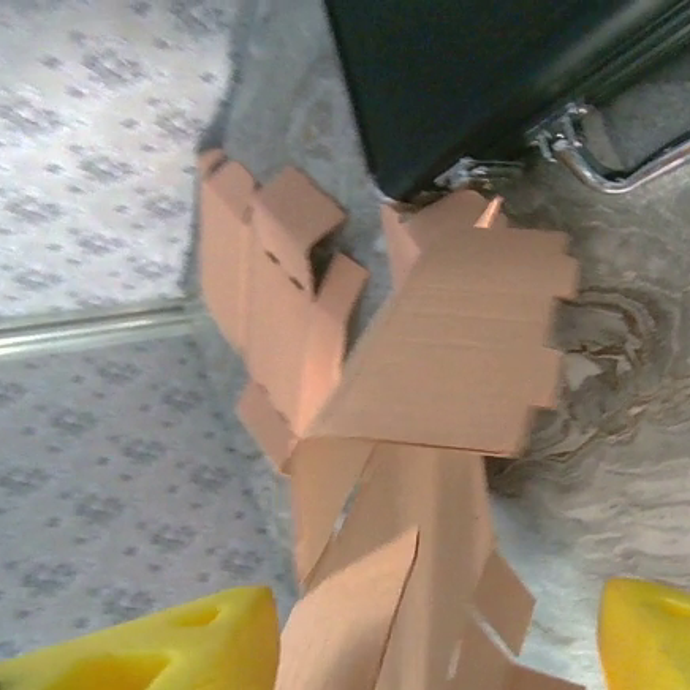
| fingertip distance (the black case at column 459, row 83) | 228 mm |
